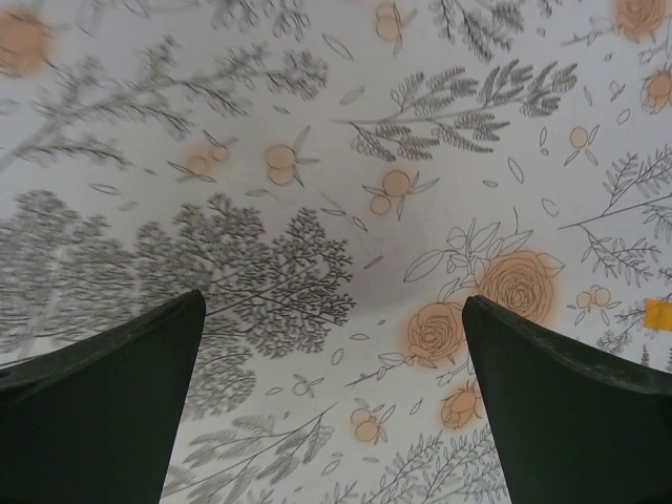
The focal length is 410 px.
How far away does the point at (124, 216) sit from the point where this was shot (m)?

0.148 metres

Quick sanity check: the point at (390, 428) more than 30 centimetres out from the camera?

no

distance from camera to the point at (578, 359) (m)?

0.087 metres

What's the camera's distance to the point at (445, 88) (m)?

0.169 metres

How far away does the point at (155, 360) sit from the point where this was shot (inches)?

4.3 inches

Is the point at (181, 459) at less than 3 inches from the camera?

no

